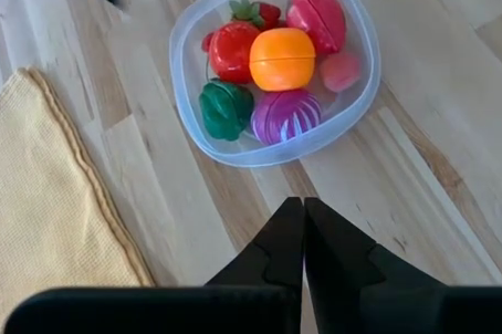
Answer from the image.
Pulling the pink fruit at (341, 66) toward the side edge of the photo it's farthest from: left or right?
Left.
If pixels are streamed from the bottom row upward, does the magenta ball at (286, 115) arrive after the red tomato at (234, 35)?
No.
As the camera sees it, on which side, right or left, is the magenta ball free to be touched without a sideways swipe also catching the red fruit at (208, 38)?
Right.
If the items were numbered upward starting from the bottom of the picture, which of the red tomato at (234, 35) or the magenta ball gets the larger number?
The red tomato.
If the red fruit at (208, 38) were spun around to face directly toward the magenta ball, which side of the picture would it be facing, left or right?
Right.
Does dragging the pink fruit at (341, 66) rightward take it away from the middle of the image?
Yes.
